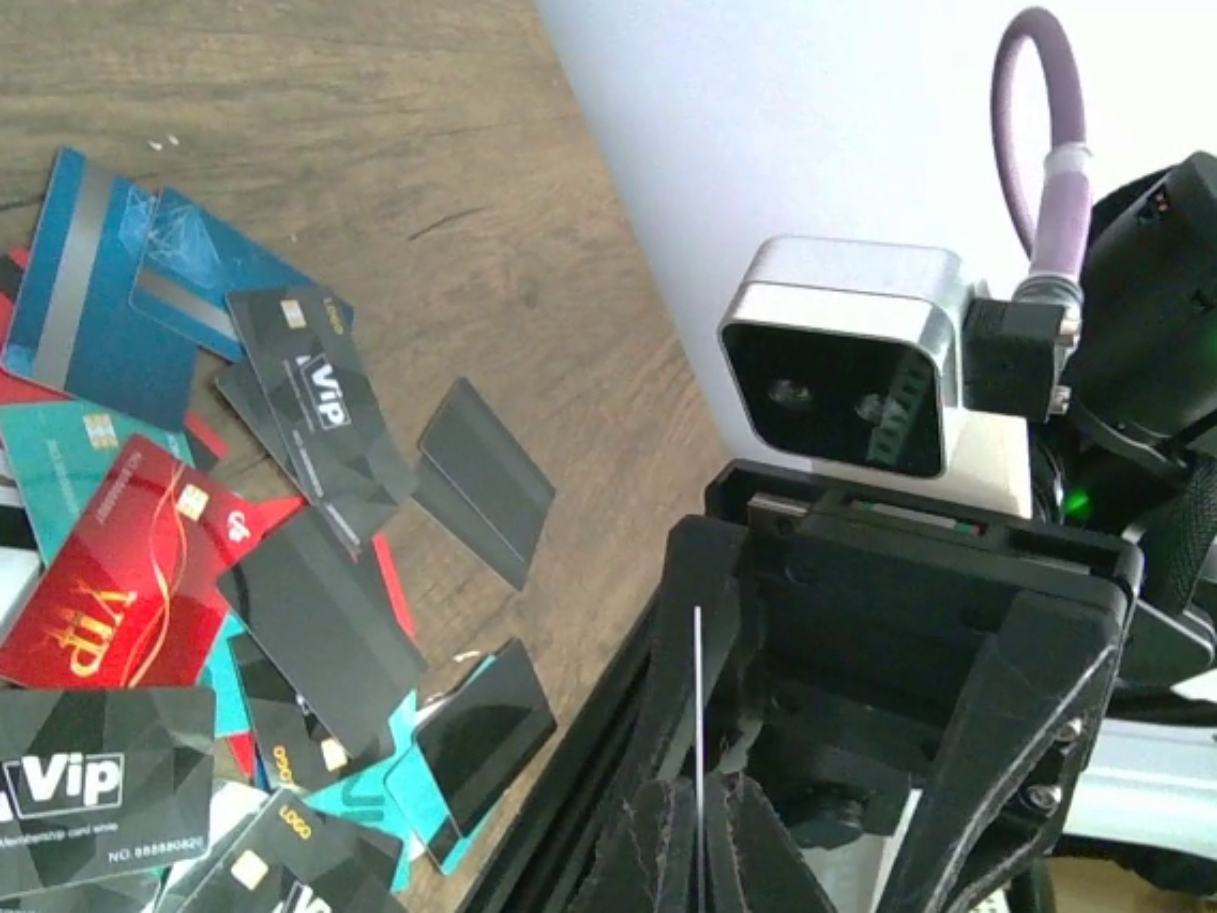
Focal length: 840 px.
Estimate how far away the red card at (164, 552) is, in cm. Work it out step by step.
Real size ≈ 8.0 cm
Endpoints: (82, 689), (209, 478)
Apparent size = √((209 − 82)² + (689 − 478)²) = 246 px
Depth = focal length × real size ÷ apparent size = 840 × 8.0 ÷ 246 = 27.3 cm
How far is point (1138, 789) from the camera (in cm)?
39.4
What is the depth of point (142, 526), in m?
0.270
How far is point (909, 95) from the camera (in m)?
0.573
